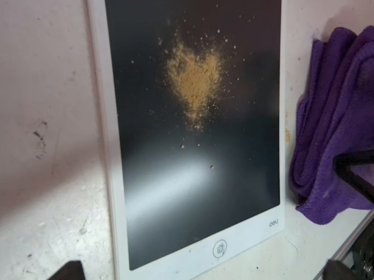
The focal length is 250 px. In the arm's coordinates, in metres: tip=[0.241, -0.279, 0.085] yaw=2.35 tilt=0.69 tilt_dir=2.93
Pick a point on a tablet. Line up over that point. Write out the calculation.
Tablet: pixel (190, 185)
Spot straight below the gripper: (134, 211)
Error right in the picture ≈ 0.040 m
Error up in the picture ≈ 0.008 m
Picture right, in the arm's axes = (cos(yaw), sin(yaw)) = (cos(2.35), sin(2.35)) = (-0.703, 0.711)
Picture up, in the arm's axes = (-sin(yaw), cos(yaw)) = (-0.711, -0.703)
Move = error right × picture right + error up × picture up = 0.040 × (-0.703, 0.711) + 0.008 × (-0.711, -0.703) = (-0.034, 0.023) m
Goal = tip + move = (0.241, -0.279) + (-0.034, 0.023) = (0.207, -0.256) m
Length of the move = √((-0.034)² + 0.023²) = 0.041 m
Lined up to begin with (within 0.02 m)? 0.041 ≥ 0.02, so no
